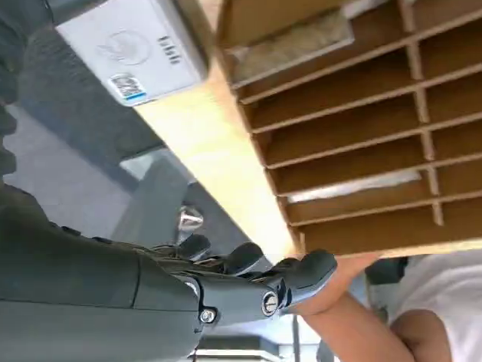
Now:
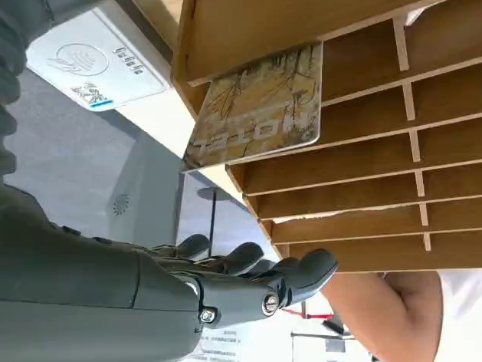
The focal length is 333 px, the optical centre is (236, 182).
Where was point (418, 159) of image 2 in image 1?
[426, 119]
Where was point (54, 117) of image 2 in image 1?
[56, 169]
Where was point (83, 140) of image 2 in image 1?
[82, 194]
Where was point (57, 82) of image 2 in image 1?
[100, 71]
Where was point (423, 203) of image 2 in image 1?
[431, 168]
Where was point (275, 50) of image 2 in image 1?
[305, 15]
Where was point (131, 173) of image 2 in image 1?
[128, 224]
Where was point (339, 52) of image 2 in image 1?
[353, 29]
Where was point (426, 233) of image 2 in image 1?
[435, 202]
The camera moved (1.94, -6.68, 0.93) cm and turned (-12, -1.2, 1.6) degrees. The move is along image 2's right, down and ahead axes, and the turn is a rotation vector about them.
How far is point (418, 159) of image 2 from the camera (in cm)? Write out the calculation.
Match in image 1: (426, 119)
Lens distortion: small
Corrected for the turn = (426, 119) rotated by (12, 1.2, -1.6) degrees = (446, 35)
Parallax in y = 35 - 159 = -124 px
Pixels from centre = 35 - 182 = -147 px
Depth = (focal length * move down - pixels from centre * move ahead) / parallax = (333 * (-6.68) - (-147) * 0.93) / (-124) = (-2224.44 - (-136.71)) / (-124) = -2087.73 / (-124) = 16.8 cm
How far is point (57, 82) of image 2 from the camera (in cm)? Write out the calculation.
Match in image 1: (100, 71)
Lens distortion: small
Corrected for the turn = (100, 71) rotated by (12, 1.2, -1.6) degrees = (91, -8)
Parallax in y = -8 - 82 = -90 px
Pixels from centre = -8 - 182 = -190 px
Depth = (focal length * move down - pixels from centre * move ahead) / parallax = (333 * (-6.68) - (-190) * 0.93) / (-90) = (-2224.44 - (-176.7)) / (-90) = -2047.74 / (-90) = 22.8 cm
